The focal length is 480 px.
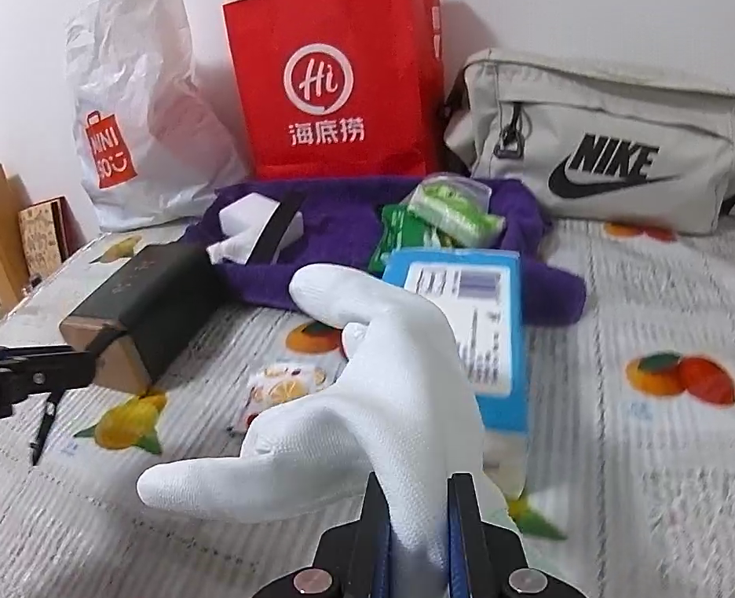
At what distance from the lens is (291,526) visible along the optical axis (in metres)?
0.23

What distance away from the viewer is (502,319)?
255 mm

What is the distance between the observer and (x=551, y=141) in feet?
1.48

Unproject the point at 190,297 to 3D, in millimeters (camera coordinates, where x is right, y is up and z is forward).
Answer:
(-143, 4, 372)

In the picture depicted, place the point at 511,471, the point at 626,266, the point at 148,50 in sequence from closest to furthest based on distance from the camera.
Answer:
the point at 511,471
the point at 626,266
the point at 148,50

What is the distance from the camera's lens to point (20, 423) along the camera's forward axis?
1.042ft

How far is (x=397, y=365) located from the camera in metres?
0.12

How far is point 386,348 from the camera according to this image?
0.13 m

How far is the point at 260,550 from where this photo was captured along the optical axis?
0.704 feet

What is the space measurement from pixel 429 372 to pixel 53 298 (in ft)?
1.82

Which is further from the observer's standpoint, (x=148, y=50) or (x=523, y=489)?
(x=148, y=50)

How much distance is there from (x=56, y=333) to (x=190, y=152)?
0.874ft

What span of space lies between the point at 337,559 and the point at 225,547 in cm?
17.4

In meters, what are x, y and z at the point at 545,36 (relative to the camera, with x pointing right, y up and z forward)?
(0.210, 0.338, 0.515)

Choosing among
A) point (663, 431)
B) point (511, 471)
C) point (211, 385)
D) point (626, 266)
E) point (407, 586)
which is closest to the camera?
point (407, 586)

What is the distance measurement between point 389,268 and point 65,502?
0.875 ft

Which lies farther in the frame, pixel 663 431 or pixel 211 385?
pixel 211 385

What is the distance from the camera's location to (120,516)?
0.784 ft

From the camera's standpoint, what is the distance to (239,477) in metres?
0.12

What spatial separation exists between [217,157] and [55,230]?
1.752 ft

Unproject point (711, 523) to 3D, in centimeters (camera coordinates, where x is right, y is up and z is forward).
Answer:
(17.4, -11.0, 18.0)

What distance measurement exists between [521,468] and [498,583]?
154 mm

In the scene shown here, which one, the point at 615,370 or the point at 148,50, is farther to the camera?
the point at 148,50
